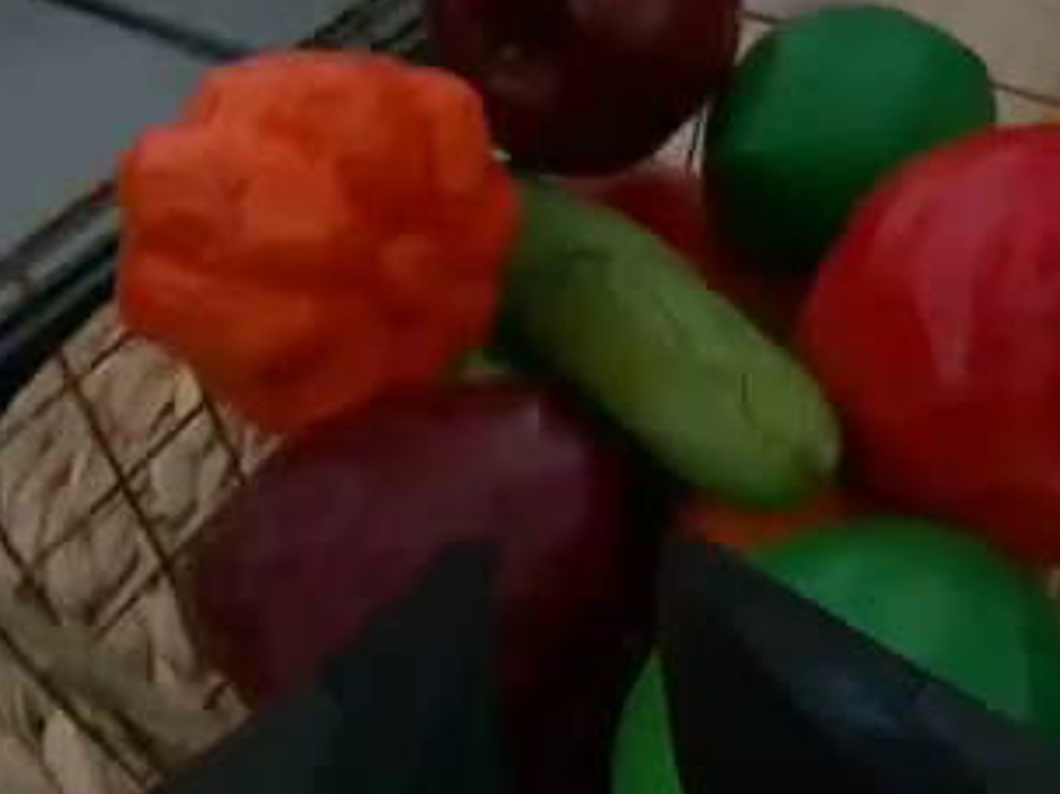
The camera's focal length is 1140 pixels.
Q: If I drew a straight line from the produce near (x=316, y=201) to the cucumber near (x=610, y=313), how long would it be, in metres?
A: 0.063 m
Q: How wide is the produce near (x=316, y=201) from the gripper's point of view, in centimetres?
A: 7.6 cm
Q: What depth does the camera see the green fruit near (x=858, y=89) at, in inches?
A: 10.3 in
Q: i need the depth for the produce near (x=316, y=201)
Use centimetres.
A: 19.9 cm
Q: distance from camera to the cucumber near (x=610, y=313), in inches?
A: 8.8 in
